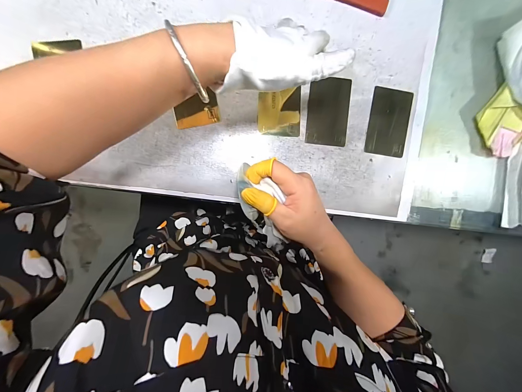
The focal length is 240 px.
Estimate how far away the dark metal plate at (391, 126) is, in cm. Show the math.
Edges: (394, 89), (382, 155)
True span ≈ 8.7 cm
Span in the image = √((394 - 382)² + (155 - 89)²) = 67 px
Distance = focal length × true span / span in the image = 240 × 8.7 / 67 = 31.2 cm
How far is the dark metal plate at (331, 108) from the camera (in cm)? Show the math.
Edges: (331, 77), (324, 145)
True span ≈ 8.7 cm
Span in the image = √((331 - 324)² + (145 - 77)²) = 68 px
Distance = focal length × true span / span in the image = 240 × 8.7 / 68 = 30.7 cm
